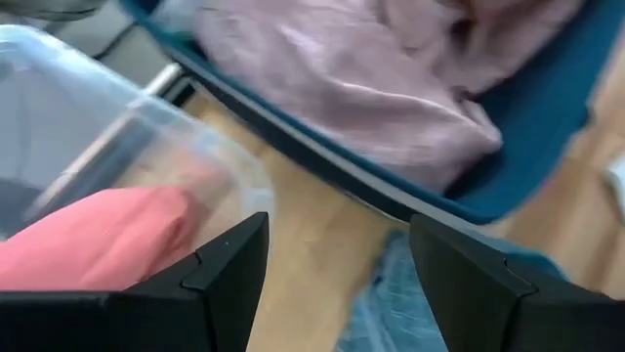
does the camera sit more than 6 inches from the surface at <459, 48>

yes

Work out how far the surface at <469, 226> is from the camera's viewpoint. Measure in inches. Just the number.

6.6

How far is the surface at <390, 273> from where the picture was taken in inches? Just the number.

8.7

